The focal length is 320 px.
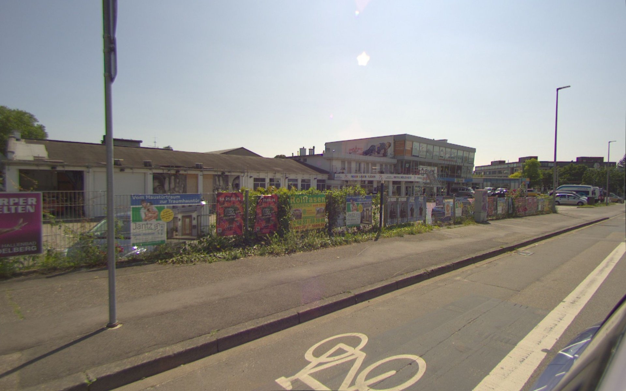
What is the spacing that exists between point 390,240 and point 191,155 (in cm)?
3473

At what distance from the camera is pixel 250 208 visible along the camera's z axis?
6.93 metres

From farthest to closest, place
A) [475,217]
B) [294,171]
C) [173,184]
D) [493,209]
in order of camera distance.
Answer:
[294,171], [173,184], [493,209], [475,217]

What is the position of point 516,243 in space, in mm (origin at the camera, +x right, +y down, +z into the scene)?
(5880, 1400, 9143)

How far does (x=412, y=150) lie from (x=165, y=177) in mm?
44002

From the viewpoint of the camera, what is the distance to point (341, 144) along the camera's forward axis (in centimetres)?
6619

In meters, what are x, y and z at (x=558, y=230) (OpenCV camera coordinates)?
(9.62, 1.44, 12.46)

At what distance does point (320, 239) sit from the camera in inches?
285

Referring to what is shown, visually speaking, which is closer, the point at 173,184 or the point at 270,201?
the point at 270,201

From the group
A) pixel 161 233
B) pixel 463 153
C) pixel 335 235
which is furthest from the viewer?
pixel 463 153

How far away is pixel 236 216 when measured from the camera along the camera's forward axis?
6602 millimetres

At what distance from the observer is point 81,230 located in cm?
494

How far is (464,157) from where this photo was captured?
7126 cm

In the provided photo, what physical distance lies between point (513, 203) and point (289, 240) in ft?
54.6

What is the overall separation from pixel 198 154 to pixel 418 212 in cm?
3431

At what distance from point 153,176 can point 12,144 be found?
13779mm

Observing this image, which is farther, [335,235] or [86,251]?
[335,235]

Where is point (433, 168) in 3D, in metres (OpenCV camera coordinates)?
(23.18, -4.10, 60.15)

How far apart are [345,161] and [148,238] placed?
1745 inches

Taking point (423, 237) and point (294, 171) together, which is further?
point (294, 171)

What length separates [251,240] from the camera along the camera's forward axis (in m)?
6.70

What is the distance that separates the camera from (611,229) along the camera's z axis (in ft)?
47.2

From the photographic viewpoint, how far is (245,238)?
7682 mm
